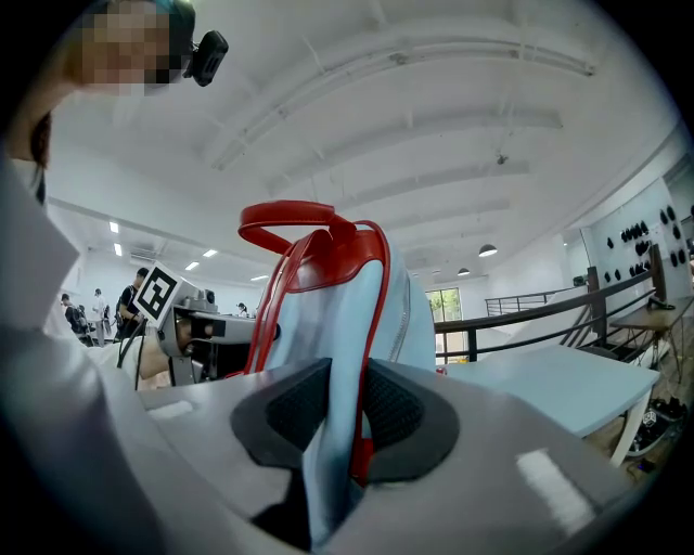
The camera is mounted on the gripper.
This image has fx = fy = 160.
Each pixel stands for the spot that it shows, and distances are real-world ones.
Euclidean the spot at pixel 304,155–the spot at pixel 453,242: 6.35 m
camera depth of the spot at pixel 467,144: 2.21 m
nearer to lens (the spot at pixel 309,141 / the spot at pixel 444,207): the spot at pixel 309,141
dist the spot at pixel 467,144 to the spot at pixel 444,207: 2.17 m
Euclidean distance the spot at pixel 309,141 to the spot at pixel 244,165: 1.23 m
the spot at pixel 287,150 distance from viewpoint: 2.27 m
